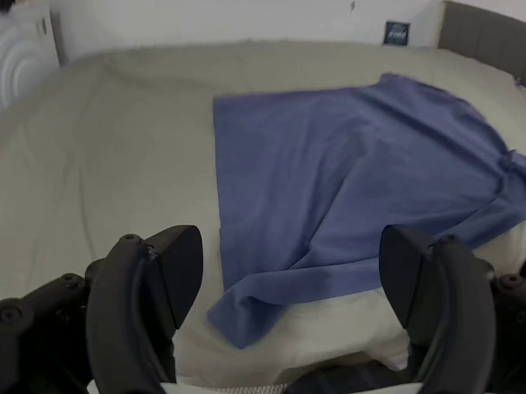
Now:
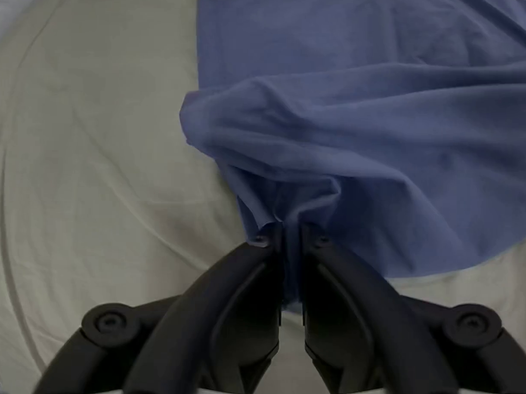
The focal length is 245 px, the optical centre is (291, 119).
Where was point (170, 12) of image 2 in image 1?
[197, 110]
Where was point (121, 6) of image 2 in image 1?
[163, 100]
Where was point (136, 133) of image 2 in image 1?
[188, 163]
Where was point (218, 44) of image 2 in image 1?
[226, 131]
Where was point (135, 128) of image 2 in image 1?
[187, 162]
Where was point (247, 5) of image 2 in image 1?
[240, 112]
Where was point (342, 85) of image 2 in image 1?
[282, 149]
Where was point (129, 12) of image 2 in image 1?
[170, 105]
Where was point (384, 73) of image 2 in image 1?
[302, 144]
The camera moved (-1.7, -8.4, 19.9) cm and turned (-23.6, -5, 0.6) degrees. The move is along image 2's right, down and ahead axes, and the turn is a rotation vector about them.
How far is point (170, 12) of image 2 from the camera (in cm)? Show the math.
Same point in image 1: (197, 110)
Lens distortion: too large to triangulate
Estimated depth ≈ 22.6 cm
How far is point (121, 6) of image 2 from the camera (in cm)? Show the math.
Same point in image 1: (163, 100)
Lens distortion: too large to triangulate
Estimated depth ≈ 24.4 cm
